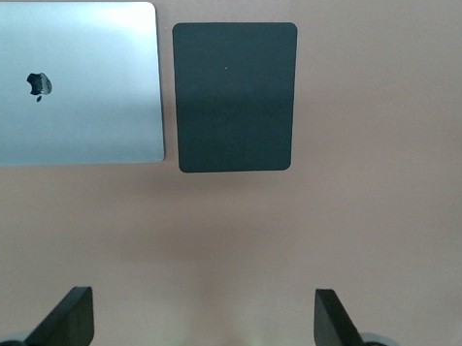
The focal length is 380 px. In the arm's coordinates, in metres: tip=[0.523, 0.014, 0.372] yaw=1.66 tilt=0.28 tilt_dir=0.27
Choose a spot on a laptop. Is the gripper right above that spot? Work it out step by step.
Laptop: at (29, 83)
Spot straight below the gripper: (205, 104)
Offset right in the image ≈ -0.227 m
Offset up in the image ≈ 0.037 m
Image right, in the arm's axes = (cos(yaw), sin(yaw)) = (cos(1.66), sin(1.66)) = (-0.089, 0.996)
Image up, in the arm's axes = (-sin(yaw), cos(yaw)) = (-0.996, -0.089)
Move = offset right · image right + offset up · image up = -0.227 · (-0.089, 0.996) + 0.037 · (-0.996, -0.089) = (-0.017, -0.229) m
Target = tip + move = (0.523, 0.014) + (-0.017, -0.229) = (0.506, -0.215) m
Length of the move = √((-0.017)² + (-0.229)²) = 0.230 m
Lined up (within 0.02 m)? 0.230 ≥ 0.02, so no
